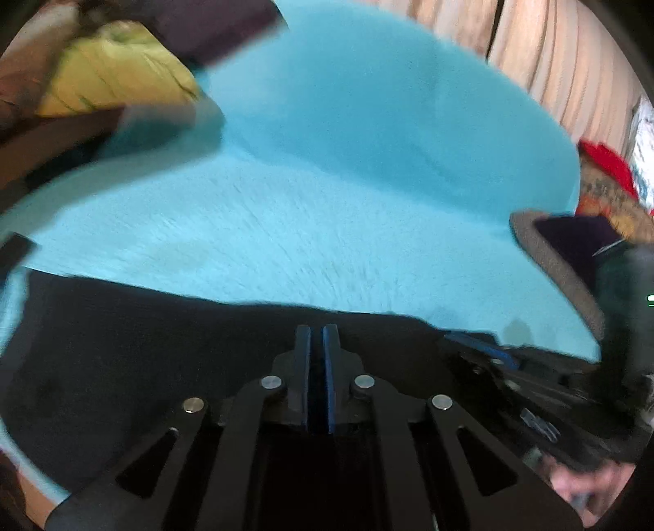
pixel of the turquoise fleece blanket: column 327, row 229
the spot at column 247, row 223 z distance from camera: 0.28 metres
